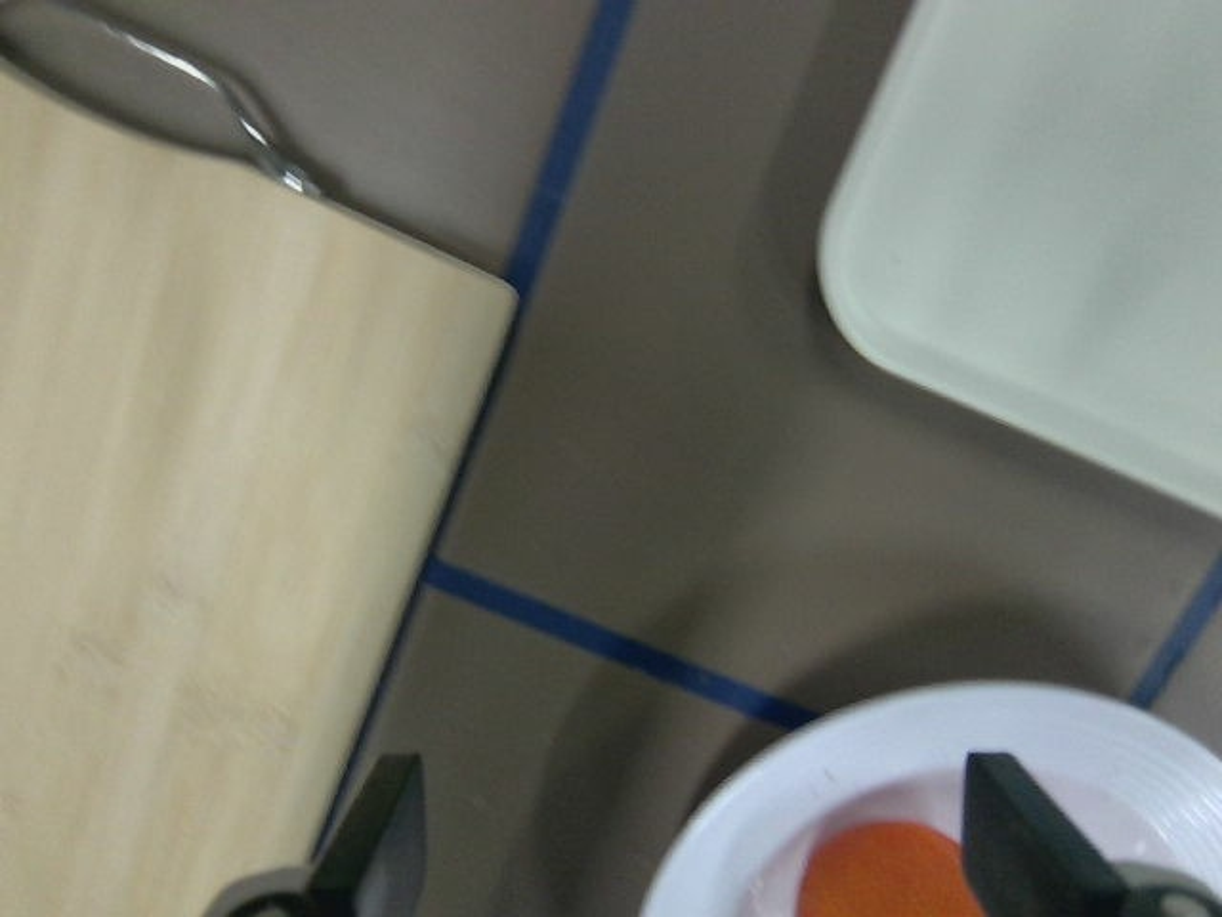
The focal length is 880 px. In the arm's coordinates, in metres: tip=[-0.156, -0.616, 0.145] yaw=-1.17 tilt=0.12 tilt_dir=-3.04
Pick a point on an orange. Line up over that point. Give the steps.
Orange: pixel (888, 868)
Going straight down, the gripper lands at: (667, 538)
Offset right in the picture ~ 0.074 m
Offset up in the picture ~ -0.110 m
Picture right, in the arm's axes = (cos(yaw), sin(yaw)) = (cos(-1.17), sin(-1.17)) = (0.390, -0.921)
Picture up, in the arm's axes = (-sin(yaw), cos(yaw)) = (0.921, 0.390)
Move = offset right * picture right + offset up * picture up = 0.074 * (0.390, -0.921) + (-0.110) * (0.921, 0.390) = (-0.072, -0.111) m
New position = tip + move = (-0.156, -0.616) + (-0.072, -0.111) = (-0.228, -0.727) m
Distance to move = sqrt((-0.072)**2 + (-0.111)**2) = 0.132 m
Lined up to begin with (within 0.02 m)? 0.132 >= 0.02, so no
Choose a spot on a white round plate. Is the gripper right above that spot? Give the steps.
White round plate: pixel (1131, 778)
Going straight down, the gripper lands at: (667, 538)
Offset right in the picture ~ 0.150 m
Offset up in the picture ~ -0.073 m
Picture right, in the arm's axes = (cos(yaw), sin(yaw)) = (cos(-1.17), sin(-1.17)) = (0.390, -0.921)
Picture up, in the arm's axes = (-sin(yaw), cos(yaw)) = (0.921, 0.390)
Move = offset right * picture right + offset up * picture up = 0.150 * (0.390, -0.921) + (-0.073) * (0.921, 0.390) = (-0.009, -0.167) m
New position = tip + move = (-0.156, -0.616) + (-0.009, -0.167) = (-0.165, -0.783) m
Distance to move = sqrt((-0.009)**2 + (-0.167)**2) = 0.167 m
Lined up (within 0.02 m)? 0.167 >= 0.02, so no
